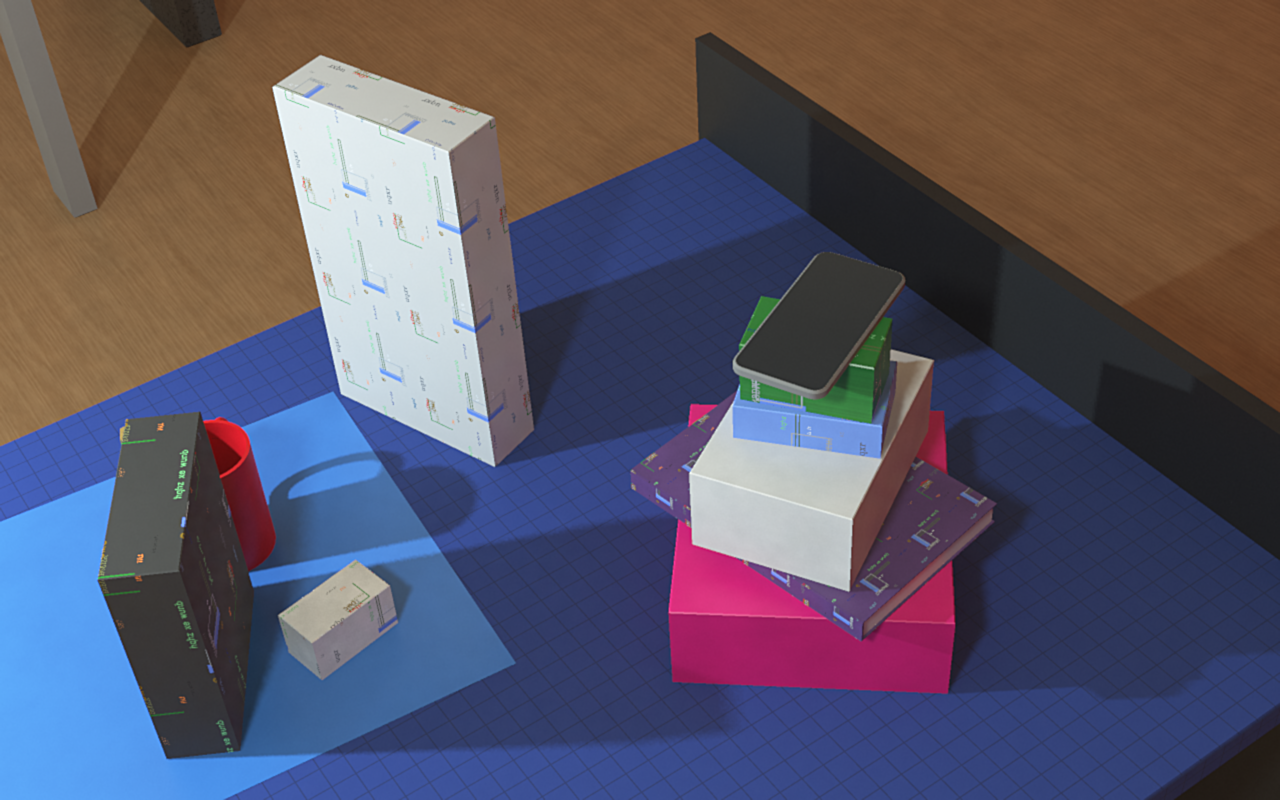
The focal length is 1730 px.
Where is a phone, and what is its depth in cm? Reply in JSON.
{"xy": [819, 325], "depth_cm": 123.5}
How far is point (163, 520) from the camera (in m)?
1.222
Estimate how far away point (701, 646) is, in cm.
131.9
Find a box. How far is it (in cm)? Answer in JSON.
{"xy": [179, 585], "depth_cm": 119.5}
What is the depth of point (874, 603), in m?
1.265
